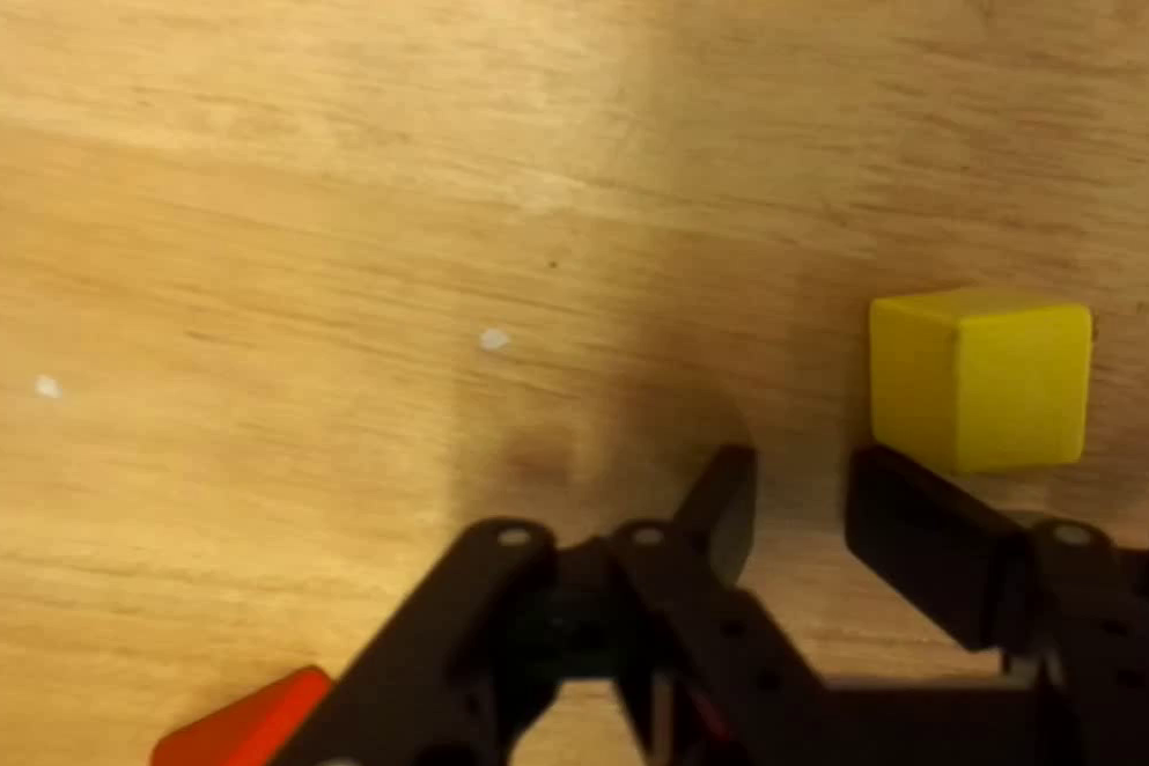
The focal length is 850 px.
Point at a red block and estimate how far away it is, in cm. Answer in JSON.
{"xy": [210, 756], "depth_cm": 17.1}
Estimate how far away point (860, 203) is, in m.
0.143
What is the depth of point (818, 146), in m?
0.140
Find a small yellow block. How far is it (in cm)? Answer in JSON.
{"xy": [981, 351], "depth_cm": 12.9}
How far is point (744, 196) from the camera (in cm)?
14.3
